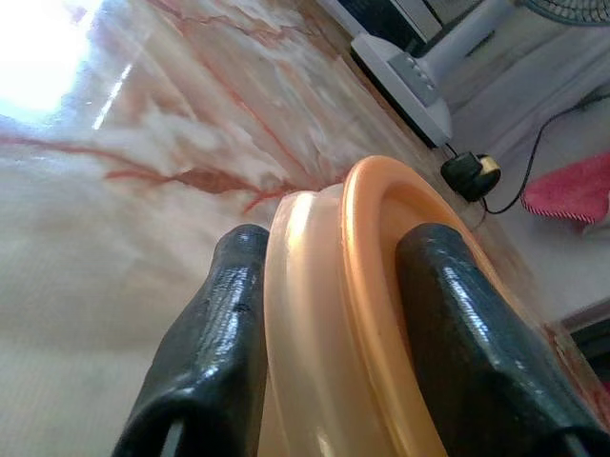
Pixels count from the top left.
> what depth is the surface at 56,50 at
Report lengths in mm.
The depth of the surface at 56,50 is 146 mm.
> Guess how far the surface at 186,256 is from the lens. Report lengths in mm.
The surface at 186,256 appears at a camera distance of 134 mm.
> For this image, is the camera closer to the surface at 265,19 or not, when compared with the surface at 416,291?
no
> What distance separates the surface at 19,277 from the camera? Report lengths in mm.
Seen from the camera, the surface at 19,277 lies at a depth of 92 mm.
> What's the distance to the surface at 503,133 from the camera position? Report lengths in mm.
The camera is separated from the surface at 503,133 by 781 mm.
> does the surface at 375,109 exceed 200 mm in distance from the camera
yes
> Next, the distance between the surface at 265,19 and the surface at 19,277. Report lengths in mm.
From the surface at 265,19 to the surface at 19,277 it is 371 mm.
